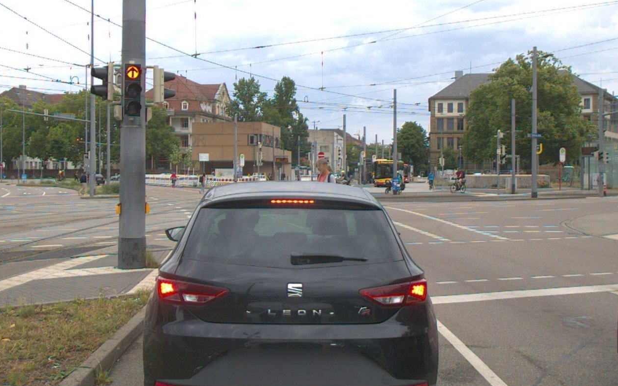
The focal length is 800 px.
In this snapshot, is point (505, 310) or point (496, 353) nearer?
point (496, 353)

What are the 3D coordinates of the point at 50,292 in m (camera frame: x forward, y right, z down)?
(10.30, -3.36, 1.23)

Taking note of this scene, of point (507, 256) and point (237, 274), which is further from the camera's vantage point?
point (507, 256)

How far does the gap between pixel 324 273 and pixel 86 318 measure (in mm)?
4323

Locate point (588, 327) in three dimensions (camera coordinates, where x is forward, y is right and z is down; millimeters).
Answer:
(8390, 2910, 1338)

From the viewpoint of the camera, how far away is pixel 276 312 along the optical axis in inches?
163

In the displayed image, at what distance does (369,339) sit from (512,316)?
5.28 m

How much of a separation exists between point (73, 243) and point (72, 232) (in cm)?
389

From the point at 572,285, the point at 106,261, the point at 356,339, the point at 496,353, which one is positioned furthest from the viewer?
the point at 106,261

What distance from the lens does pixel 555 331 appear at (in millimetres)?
8096

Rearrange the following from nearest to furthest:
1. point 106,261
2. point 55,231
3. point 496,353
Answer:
point 496,353 → point 106,261 → point 55,231

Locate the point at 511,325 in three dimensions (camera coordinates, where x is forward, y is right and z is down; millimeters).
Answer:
(8455, 2130, 1324)

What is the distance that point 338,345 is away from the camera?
4161 mm

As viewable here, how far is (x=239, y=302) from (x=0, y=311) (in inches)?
196

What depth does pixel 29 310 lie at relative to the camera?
8.04 metres

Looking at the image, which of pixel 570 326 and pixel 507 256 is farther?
pixel 507 256

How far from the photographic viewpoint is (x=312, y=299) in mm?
4171

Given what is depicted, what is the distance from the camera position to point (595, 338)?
7804 mm

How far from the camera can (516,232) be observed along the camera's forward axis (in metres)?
23.1

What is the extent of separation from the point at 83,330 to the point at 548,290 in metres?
6.77

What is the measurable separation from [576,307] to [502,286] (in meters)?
1.96

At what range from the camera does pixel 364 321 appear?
428 cm

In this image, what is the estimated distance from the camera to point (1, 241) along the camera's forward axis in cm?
1894
